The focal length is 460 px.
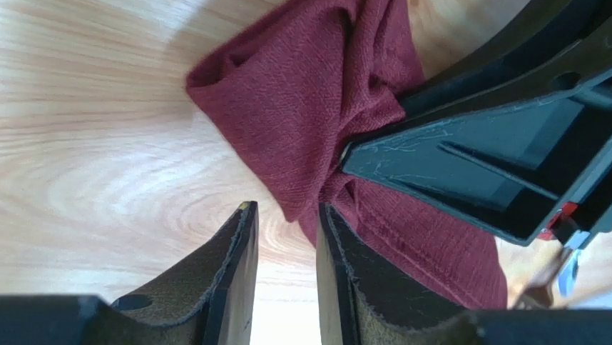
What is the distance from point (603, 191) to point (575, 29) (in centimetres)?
6.4

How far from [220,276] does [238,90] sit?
3.09 inches

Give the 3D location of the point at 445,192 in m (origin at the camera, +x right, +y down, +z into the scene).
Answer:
(0.056, 0.008, 0.188)

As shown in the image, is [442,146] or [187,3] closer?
[187,3]

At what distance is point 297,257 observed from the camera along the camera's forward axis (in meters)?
0.238

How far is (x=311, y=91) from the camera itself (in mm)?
161

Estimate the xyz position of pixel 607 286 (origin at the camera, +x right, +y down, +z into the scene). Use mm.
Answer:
(322, 122, 508)

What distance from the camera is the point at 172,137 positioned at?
0.170 metres

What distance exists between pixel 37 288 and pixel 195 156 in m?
0.078

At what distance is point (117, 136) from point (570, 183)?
0.164 metres

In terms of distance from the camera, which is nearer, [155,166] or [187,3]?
[187,3]

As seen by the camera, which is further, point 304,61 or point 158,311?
point 304,61

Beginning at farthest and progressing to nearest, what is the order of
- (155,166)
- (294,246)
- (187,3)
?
1. (294,246)
2. (155,166)
3. (187,3)

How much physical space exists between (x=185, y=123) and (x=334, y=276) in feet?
0.329

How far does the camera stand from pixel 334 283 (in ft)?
0.293

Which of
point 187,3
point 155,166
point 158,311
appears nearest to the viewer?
point 158,311

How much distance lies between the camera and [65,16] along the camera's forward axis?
0.133 meters

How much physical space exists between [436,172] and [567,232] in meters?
0.056

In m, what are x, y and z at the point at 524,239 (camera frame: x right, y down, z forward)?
(0.085, 0.026, 0.184)

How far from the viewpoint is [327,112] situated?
165 millimetres

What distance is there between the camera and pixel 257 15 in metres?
0.162

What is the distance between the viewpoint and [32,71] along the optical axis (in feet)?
0.445

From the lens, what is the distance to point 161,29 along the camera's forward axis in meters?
0.148
